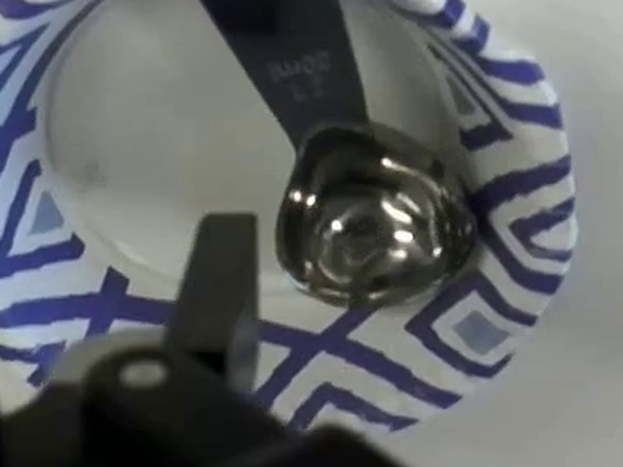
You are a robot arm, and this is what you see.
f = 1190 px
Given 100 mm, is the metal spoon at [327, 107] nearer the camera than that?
no
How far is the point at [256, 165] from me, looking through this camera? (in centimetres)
Around 30.1 cm.
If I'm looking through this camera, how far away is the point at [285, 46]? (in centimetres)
Roughly 24.2 cm.
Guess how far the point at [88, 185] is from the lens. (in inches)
Around 12.0 in.
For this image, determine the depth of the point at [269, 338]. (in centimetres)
I'd estimate 31.3 cm.
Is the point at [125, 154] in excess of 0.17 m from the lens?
yes
